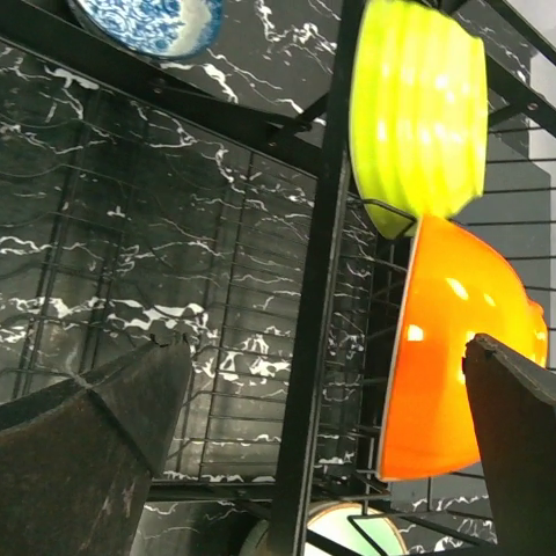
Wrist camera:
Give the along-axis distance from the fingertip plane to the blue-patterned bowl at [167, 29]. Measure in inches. 13
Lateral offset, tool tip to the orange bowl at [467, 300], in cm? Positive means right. +5
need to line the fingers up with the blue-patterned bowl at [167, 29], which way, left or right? left
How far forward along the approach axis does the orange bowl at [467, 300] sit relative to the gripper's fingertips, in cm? 3
